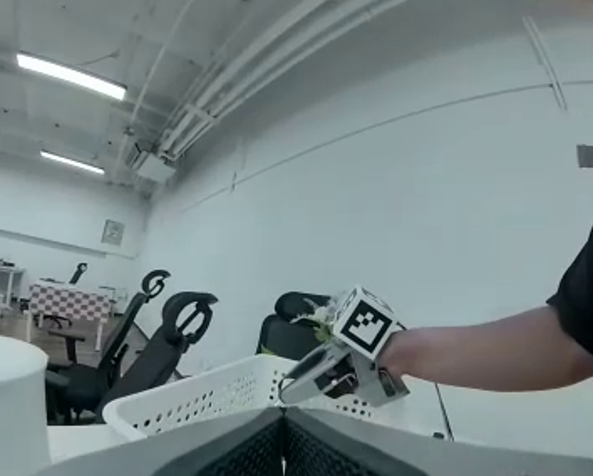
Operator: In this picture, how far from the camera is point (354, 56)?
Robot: 181.1 cm.
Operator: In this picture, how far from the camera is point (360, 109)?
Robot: 160.0 cm.
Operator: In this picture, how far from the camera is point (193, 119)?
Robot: 276.8 cm.
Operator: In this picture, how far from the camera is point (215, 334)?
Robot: 210.7 cm.
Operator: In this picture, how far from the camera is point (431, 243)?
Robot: 106.2 cm.
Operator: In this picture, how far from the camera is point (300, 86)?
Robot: 221.5 cm.
